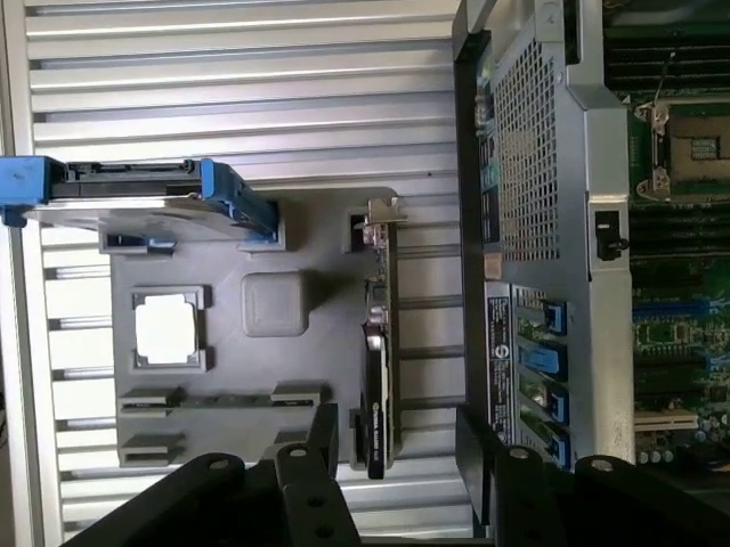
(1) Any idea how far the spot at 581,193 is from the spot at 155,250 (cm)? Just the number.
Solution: 27.5
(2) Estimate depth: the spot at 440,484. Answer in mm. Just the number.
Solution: 349
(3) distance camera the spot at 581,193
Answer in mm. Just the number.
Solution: 181
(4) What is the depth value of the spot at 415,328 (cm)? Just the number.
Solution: 34.8
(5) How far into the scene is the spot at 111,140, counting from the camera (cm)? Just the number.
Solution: 34.5
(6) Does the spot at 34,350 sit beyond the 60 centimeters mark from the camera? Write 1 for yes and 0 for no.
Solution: 0
